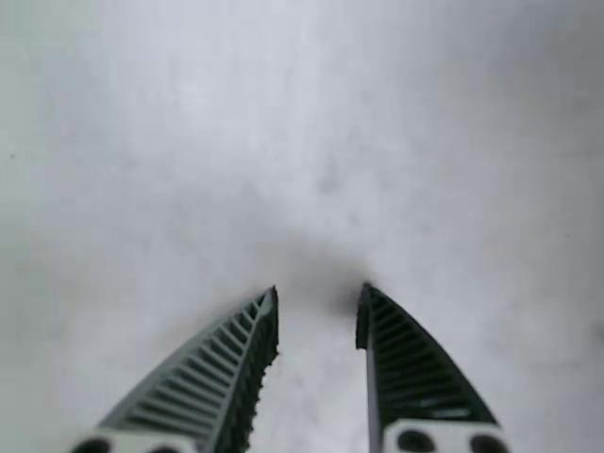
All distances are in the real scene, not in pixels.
- From point column 2, row 101, how far is point column 140, row 268?
- Approximately 68 mm
- What's the camera's distance to point column 277, row 255?
- Approximately 143 mm
- What's the camera's distance to point column 238, row 205?
- Approximately 140 mm
- If you measured straight from point column 277, row 255 to point column 238, row 205 with a ruler, what would you get?
- Approximately 21 mm
- What's the z-distance of point column 2, row 101 from the camera?
- Approximately 135 mm
- Q: distance between point column 200, row 152 and point column 276, row 388?
- Approximately 89 mm
- For this image, is point column 276, row 388 less than 300 mm away from the camera?
- Yes
